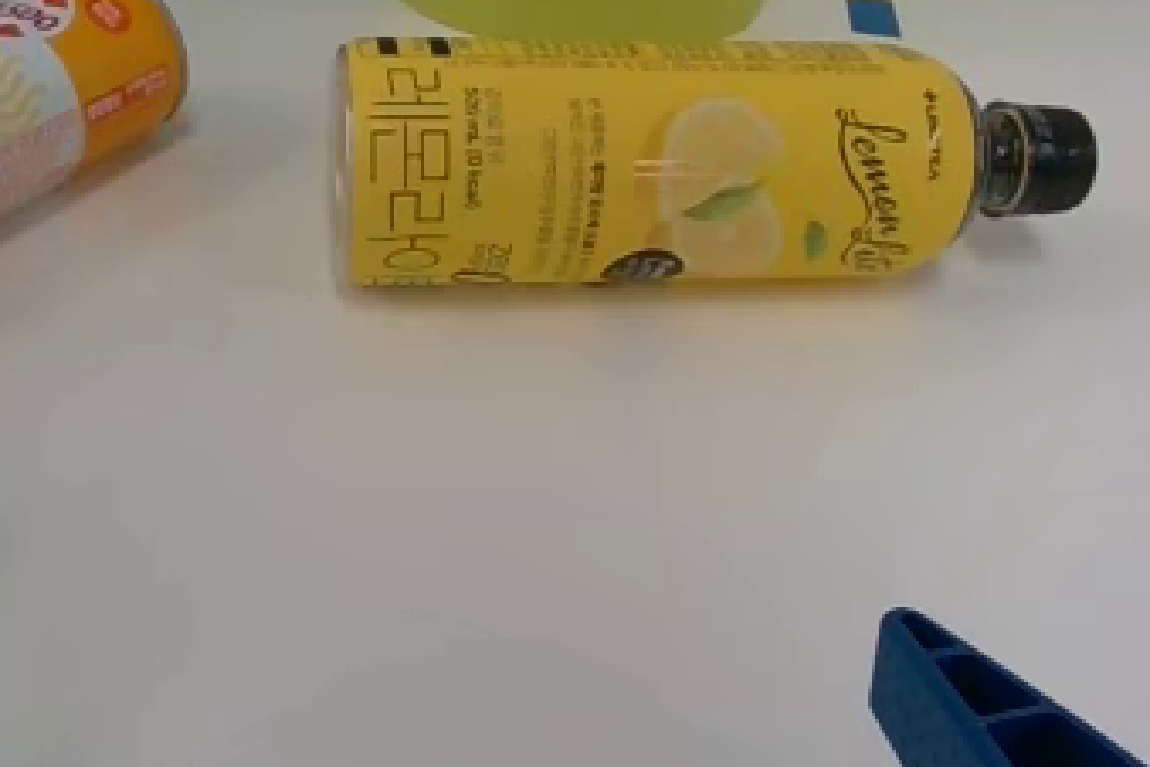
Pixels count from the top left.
The yellow plastic bottle at column 663, row 164 has a width of 6.2 centimeters.
